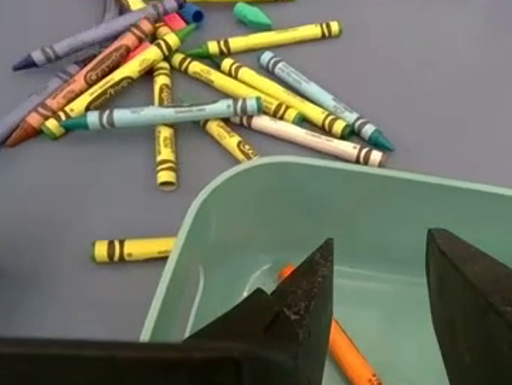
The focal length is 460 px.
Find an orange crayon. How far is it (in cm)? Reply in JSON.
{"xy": [109, 60], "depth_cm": 23.1}
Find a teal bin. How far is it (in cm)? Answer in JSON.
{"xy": [285, 202], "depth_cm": 15.9}
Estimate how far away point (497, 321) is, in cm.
6.5
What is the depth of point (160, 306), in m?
0.118
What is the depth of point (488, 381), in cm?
6.9
